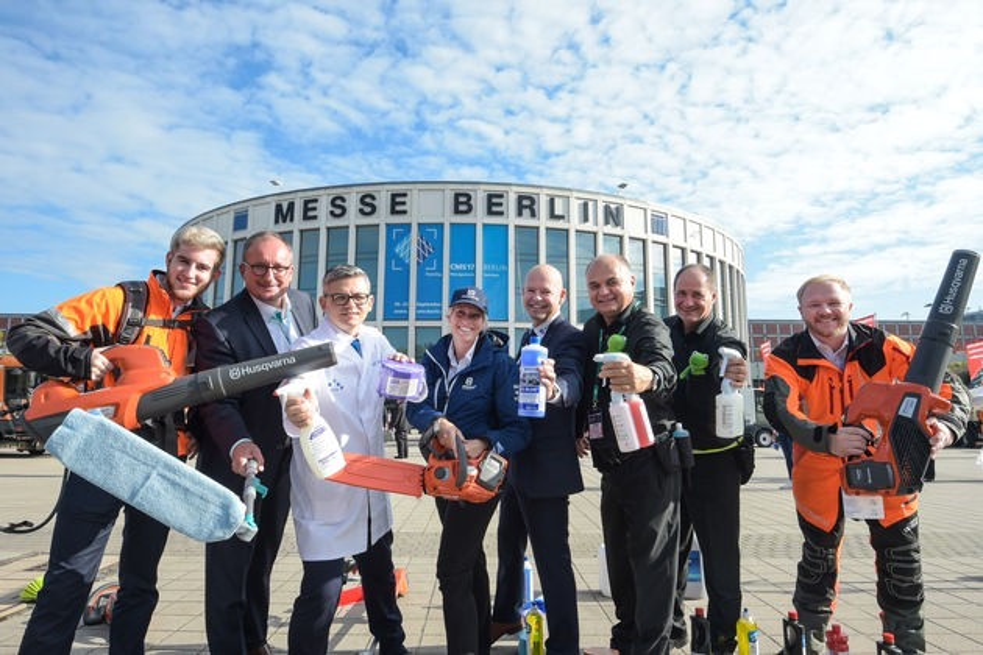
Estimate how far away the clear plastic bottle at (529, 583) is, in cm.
415.6
